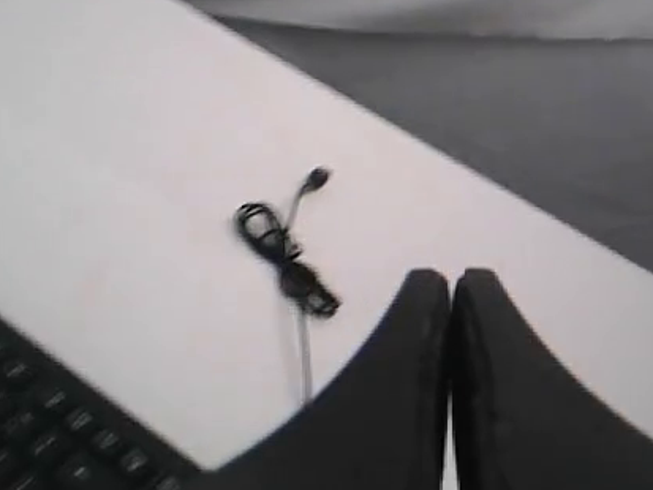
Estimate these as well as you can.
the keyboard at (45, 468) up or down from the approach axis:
down
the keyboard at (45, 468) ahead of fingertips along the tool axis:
20 centimetres
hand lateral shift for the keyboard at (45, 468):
left by 19 centimetres
